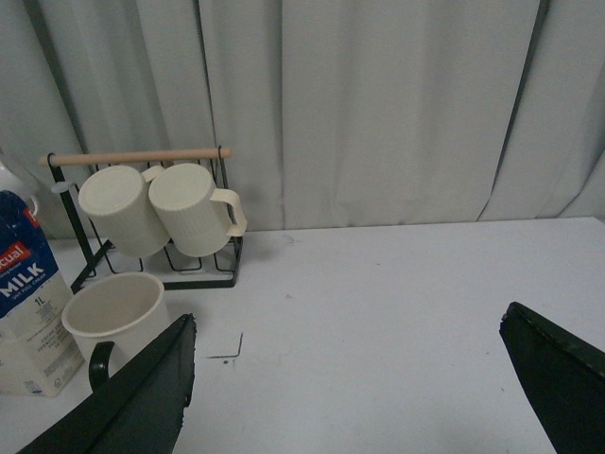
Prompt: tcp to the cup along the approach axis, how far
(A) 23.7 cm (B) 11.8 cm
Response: (A) 23.7 cm

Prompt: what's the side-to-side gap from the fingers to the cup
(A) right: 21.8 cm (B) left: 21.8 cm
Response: (B) left: 21.8 cm

